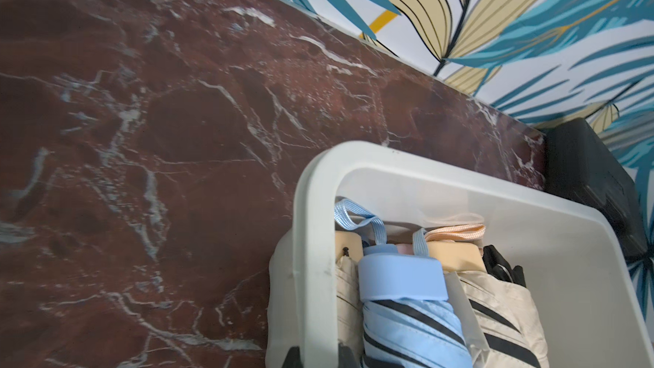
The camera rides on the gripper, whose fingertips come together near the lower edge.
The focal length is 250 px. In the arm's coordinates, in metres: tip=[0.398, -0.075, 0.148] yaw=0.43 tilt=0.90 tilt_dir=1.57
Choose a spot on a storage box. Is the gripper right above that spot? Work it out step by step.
Storage box: at (553, 236)
Going straight down, the gripper lands at: (245, 329)
Offset right in the image ≈ 0.225 m
Offset up in the image ≈ 0.068 m
Image right, in the arm's axes = (cos(yaw), sin(yaw)) = (cos(0.43), sin(0.43)) = (0.909, 0.417)
Image up, in the arm's axes = (-sin(yaw), cos(yaw)) = (-0.417, 0.909)
Move = offset right × image right + offset up × image up = 0.225 × (0.909, 0.417) + 0.068 × (-0.417, 0.909) = (0.176, 0.156) m
Target = tip + move = (0.398, -0.075) + (0.176, 0.156) = (0.574, 0.081) m
Length of the move = √(0.176² + 0.156²) = 0.235 m
Lined up (within 0.02 m)? 0.235 ≥ 0.02, so no
